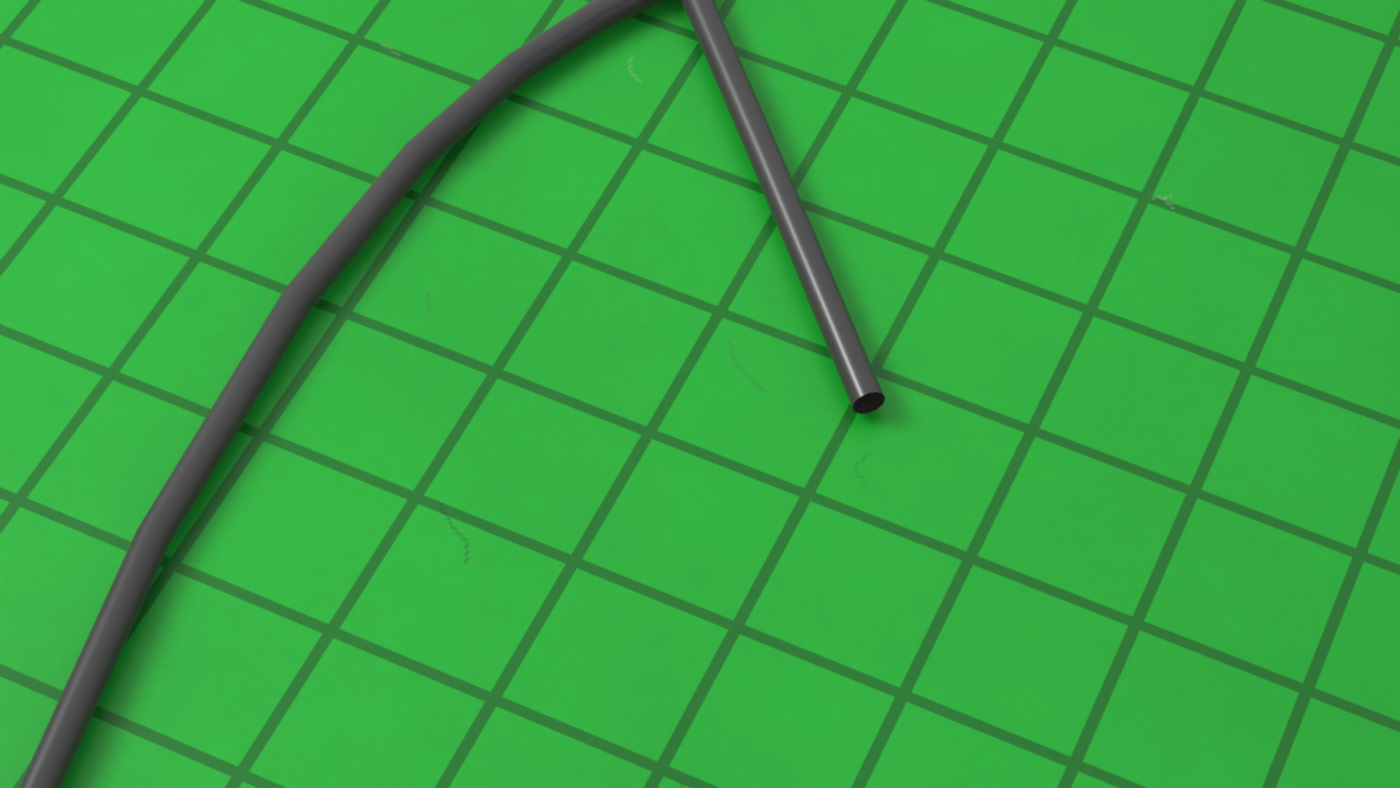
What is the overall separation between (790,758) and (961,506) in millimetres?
52

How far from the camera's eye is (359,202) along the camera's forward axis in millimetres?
487

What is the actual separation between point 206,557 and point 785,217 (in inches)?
4.29

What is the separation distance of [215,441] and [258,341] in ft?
0.065

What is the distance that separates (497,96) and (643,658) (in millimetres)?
110

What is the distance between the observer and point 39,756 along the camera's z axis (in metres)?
0.423

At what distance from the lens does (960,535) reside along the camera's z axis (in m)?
0.458

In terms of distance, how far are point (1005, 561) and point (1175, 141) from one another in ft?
0.303

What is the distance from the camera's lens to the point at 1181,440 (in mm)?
471

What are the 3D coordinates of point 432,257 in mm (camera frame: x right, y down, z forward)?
(-43, -22, 487)

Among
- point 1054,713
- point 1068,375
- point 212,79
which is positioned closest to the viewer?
point 1054,713

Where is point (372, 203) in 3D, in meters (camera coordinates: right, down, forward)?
(-0.053, -0.031, 0.486)

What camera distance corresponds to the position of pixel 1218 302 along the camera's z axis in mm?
488

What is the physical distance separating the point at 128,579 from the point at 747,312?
0.108 m

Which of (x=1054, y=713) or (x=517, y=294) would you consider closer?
(x=1054, y=713)

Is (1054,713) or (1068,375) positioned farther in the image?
(1068,375)

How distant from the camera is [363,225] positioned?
484 mm

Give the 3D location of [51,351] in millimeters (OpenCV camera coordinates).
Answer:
(-101, -7, 472)

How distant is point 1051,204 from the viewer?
49.9 cm

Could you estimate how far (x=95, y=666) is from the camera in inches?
17.01

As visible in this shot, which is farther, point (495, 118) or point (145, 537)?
point (495, 118)

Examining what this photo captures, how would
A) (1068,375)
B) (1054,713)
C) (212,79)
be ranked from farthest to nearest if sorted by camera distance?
(212,79)
(1068,375)
(1054,713)

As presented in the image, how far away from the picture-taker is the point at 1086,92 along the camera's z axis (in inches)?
20.25
